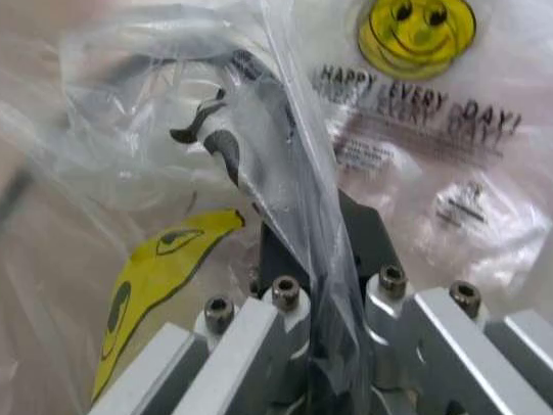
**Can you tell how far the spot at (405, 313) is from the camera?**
8.6 cm

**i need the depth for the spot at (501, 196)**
32.5 cm

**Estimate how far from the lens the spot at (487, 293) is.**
33.2 cm

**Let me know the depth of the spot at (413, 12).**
34.1 cm

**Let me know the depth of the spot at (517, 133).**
30.7 cm

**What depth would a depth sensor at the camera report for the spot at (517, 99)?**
30.1 cm

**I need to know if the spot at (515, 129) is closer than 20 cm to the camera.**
no

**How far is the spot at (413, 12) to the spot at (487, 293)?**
22.8 cm

